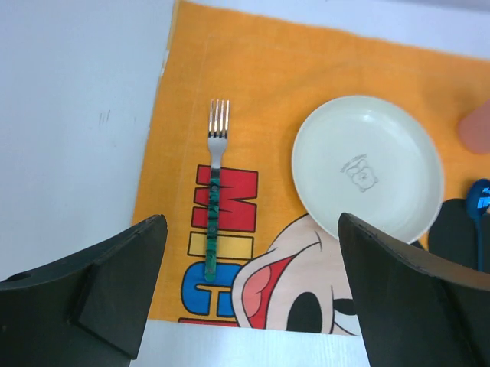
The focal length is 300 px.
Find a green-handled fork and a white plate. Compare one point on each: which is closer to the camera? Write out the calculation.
Green-handled fork: pixel (214, 206), depth ~ 34.2 cm
White plate: pixel (367, 168), depth ~ 38.9 cm
Depths: 34.2 < 38.9
Closer: green-handled fork
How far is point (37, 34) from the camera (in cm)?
37.7
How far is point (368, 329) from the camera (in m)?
0.111
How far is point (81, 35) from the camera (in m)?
0.385
